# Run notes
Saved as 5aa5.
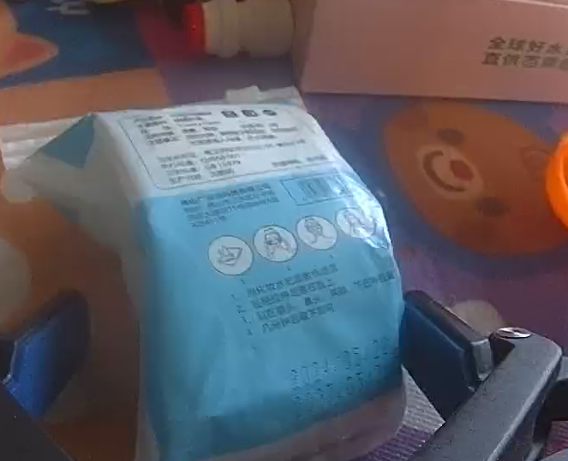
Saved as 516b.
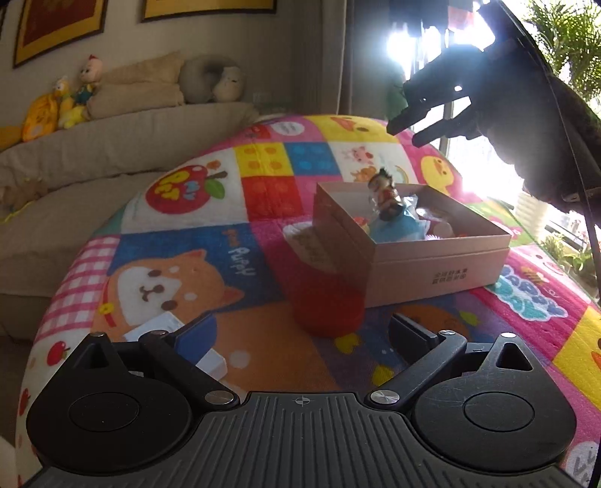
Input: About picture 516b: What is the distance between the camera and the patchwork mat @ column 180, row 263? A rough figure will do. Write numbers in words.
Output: thirty-two centimetres
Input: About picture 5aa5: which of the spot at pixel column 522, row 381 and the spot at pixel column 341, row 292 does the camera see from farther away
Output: the spot at pixel column 341, row 292
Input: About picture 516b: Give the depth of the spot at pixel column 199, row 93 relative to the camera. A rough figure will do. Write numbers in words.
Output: one hundred four centimetres
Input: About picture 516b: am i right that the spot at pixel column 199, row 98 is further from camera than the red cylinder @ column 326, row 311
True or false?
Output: true
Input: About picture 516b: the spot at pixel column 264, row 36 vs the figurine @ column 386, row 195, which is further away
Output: the spot at pixel column 264, row 36
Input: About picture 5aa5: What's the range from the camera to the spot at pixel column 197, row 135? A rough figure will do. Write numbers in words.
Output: thirteen centimetres
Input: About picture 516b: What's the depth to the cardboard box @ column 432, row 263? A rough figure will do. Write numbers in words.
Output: twenty-five centimetres
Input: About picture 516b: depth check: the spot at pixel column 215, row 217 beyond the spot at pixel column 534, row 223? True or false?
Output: false
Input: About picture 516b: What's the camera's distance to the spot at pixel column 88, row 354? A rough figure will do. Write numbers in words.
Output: seven centimetres
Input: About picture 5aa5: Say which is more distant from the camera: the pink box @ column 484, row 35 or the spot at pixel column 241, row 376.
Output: the pink box @ column 484, row 35
